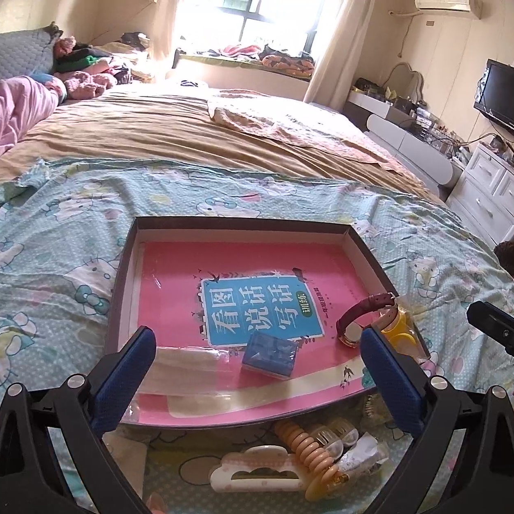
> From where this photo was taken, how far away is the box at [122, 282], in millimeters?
About 214 millimeters.
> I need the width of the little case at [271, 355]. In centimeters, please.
Maybe 4.4 centimeters.
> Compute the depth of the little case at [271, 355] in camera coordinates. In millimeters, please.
About 201 millimeters from the camera.
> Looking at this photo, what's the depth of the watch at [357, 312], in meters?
The camera is 0.224 meters from the watch at [357, 312].
